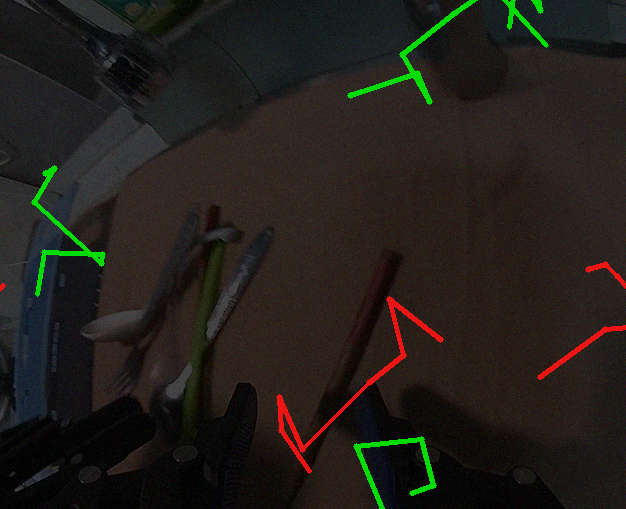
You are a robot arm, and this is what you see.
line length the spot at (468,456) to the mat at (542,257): 94mm.
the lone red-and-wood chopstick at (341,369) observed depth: 148mm.
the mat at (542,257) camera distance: 122mm.
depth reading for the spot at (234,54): 255mm.
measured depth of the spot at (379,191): 172mm.
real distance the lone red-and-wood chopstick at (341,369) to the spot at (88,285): 314mm.
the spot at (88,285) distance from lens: 309mm.
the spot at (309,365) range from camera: 159mm.
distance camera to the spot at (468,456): 110mm.
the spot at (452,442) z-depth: 115mm.
